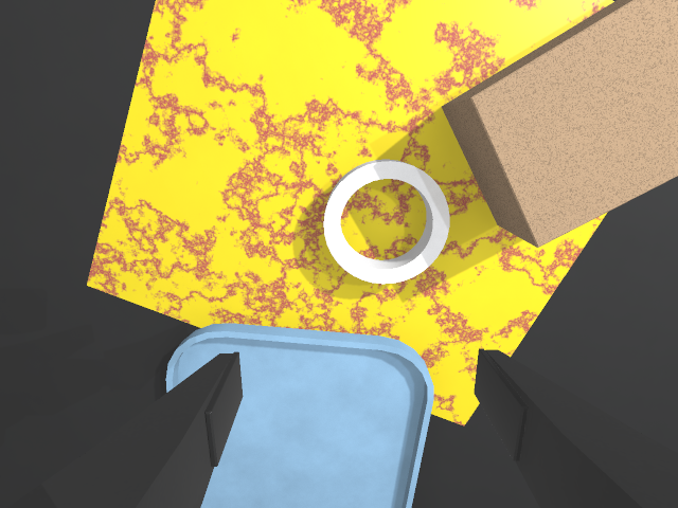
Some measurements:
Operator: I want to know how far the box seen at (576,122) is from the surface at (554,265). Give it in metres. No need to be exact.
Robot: 0.15
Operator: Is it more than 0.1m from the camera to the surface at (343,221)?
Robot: yep
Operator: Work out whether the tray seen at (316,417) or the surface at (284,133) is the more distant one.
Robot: tray seen at (316,417)
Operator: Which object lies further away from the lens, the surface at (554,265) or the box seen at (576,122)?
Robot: surface at (554,265)
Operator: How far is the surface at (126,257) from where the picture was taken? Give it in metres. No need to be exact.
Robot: 0.34
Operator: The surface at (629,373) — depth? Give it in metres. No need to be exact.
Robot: 0.37
